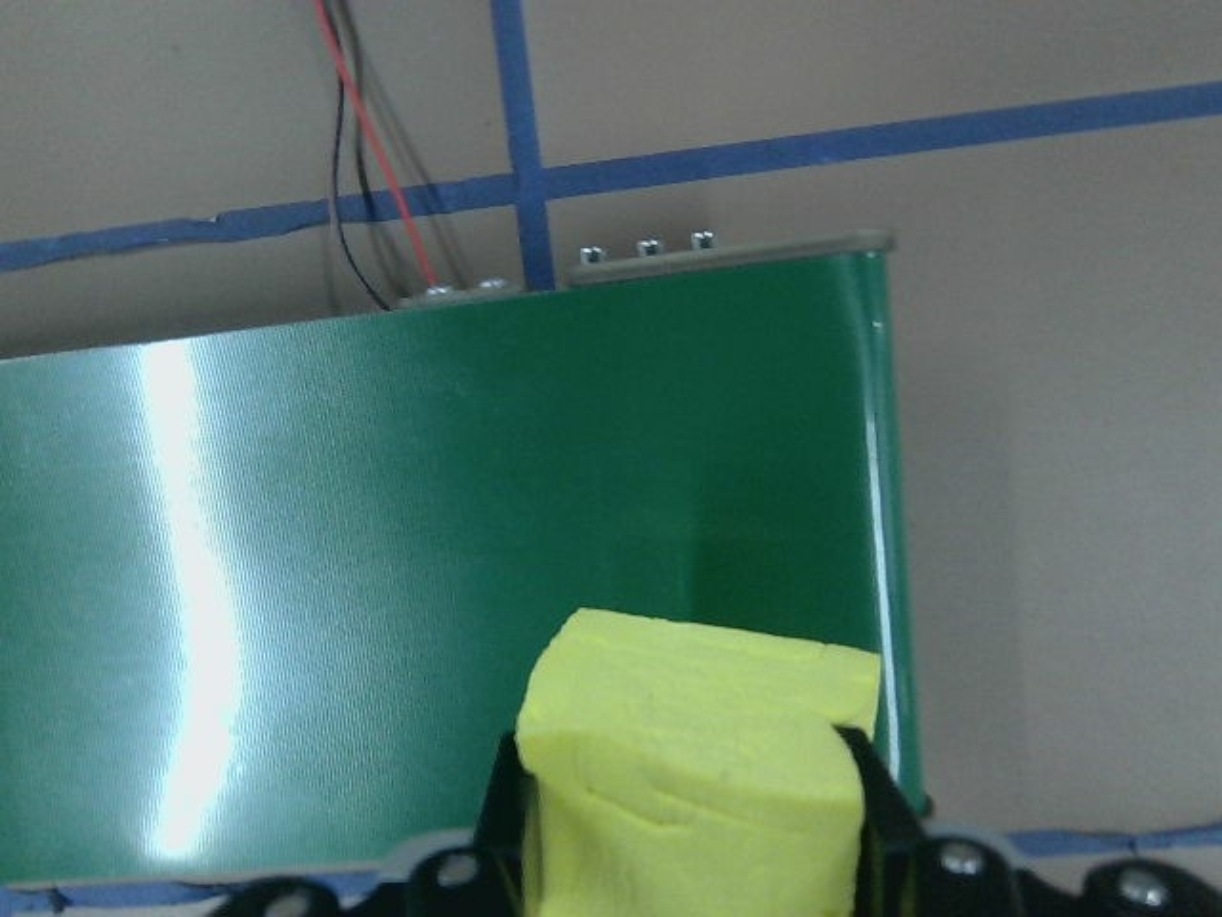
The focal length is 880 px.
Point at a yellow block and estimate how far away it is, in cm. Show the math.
Pixel: (680, 746)
Edges: (521, 757), (862, 801)
Size in pixels = √((862 − 521)² + (801 − 757)²) = 344 px
Real size ≈ 5.4 cm
Depth = focal length × real size / size in pixels = 880 × 5.4 / 344 = 13.8 cm
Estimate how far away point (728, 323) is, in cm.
21.6
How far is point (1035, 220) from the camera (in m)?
0.274
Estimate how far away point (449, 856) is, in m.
0.115
